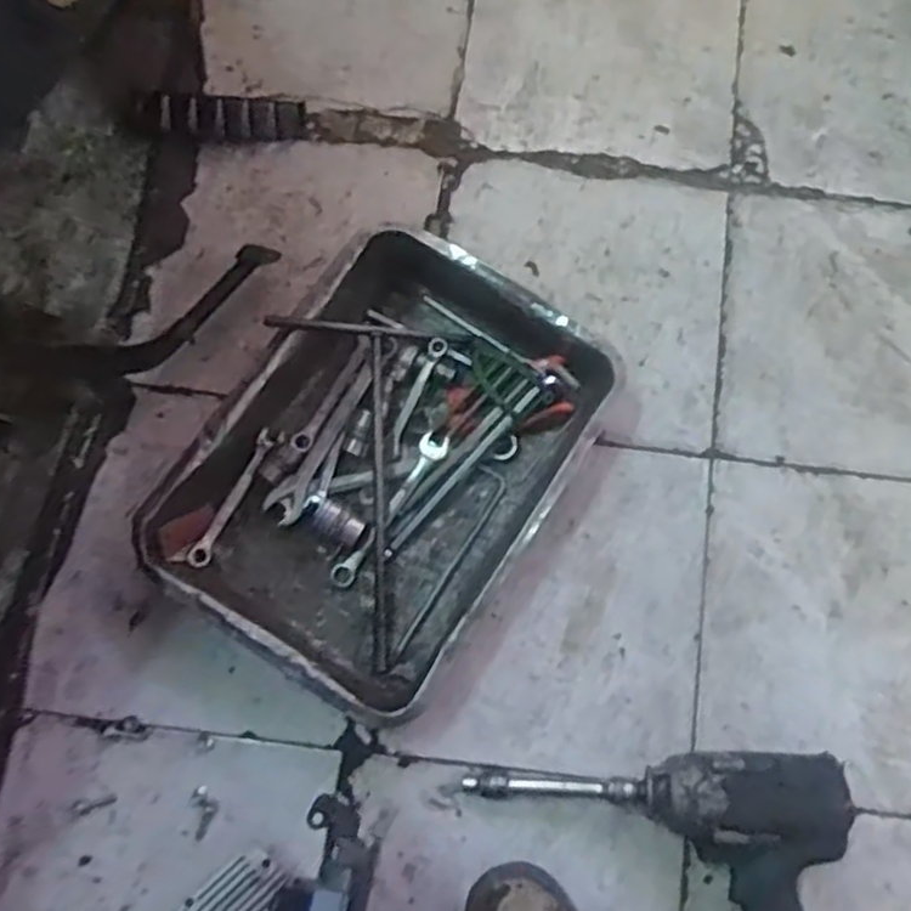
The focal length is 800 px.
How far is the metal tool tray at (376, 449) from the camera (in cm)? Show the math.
Endpoints: (501, 273), (251, 648)
True size ~ 40.6 cm
Size in the image = sqrt((501 - 251)**2 + (648 - 273)**2) = 451 px
Depth = focal length * true size / size in the image = 800 * 40.6 / 451 = 72.0 cm
